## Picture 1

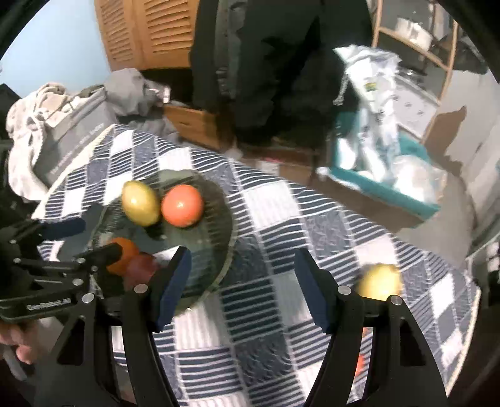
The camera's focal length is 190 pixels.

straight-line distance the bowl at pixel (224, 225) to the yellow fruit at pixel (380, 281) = 23 cm.
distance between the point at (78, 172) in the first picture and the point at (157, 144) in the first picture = 25 cm.
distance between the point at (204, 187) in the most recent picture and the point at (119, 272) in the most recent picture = 19 cm.
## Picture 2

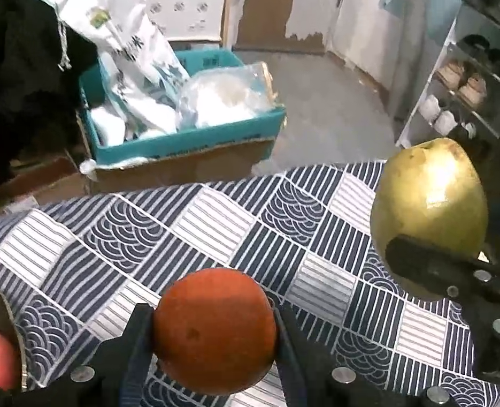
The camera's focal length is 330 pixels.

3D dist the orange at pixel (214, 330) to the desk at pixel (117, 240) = 27 cm.
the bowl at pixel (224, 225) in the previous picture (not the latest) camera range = 27 cm.
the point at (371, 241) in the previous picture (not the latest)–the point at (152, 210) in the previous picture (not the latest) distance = 36 cm.
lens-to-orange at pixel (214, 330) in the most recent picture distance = 9 cm.
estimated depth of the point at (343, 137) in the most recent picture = 127 cm.
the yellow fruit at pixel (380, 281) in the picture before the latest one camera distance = 19 cm.
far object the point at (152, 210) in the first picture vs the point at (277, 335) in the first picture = The point at (152, 210) in the first picture.
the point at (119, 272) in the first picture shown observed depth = 23 cm.
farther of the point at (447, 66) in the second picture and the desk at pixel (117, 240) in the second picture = The point at (447, 66) in the second picture.
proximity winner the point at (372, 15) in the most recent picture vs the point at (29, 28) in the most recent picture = The point at (29, 28) in the most recent picture.
